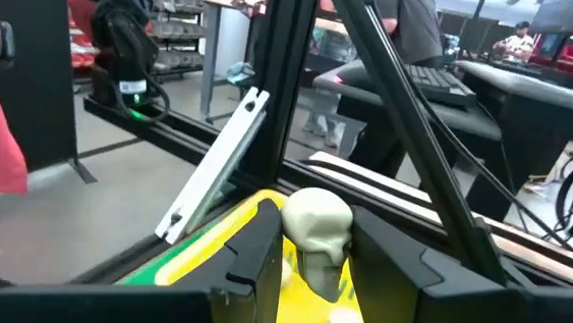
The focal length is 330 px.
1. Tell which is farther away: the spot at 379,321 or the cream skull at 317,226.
The cream skull at 317,226.
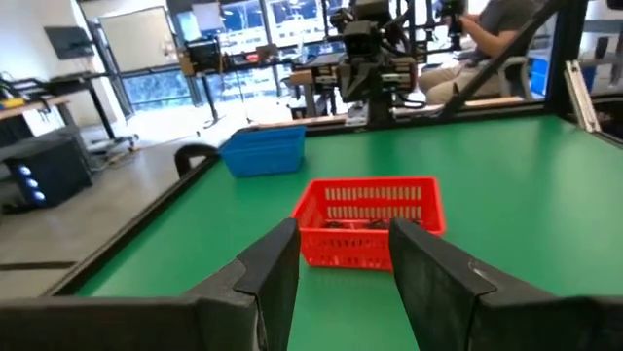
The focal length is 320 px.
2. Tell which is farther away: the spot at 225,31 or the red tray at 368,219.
The spot at 225,31.
